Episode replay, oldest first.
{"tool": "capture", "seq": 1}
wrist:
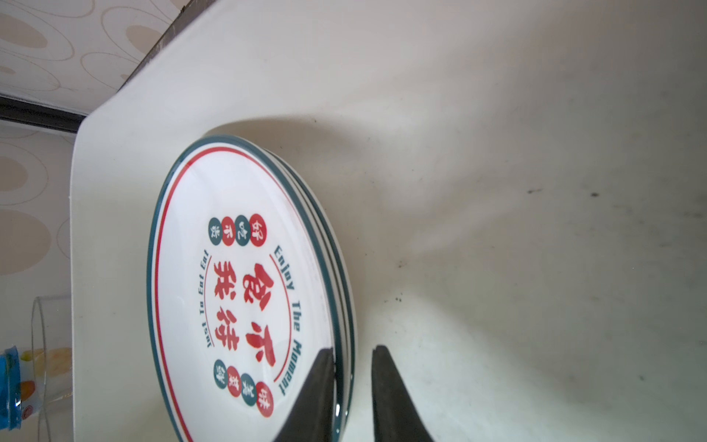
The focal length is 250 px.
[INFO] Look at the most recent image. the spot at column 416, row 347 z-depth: 12 cm
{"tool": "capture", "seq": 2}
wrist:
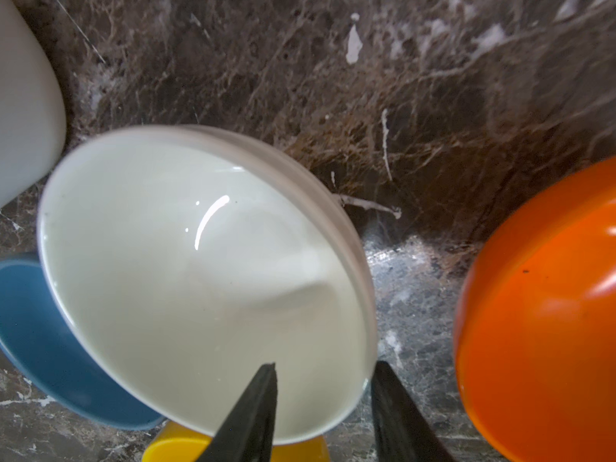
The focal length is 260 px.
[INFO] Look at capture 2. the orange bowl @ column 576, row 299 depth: 10 cm
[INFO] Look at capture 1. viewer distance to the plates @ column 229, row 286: 17 cm
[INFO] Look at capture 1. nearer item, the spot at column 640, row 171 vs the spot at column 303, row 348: the spot at column 640, row 171
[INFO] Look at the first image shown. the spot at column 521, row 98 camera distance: 9 cm
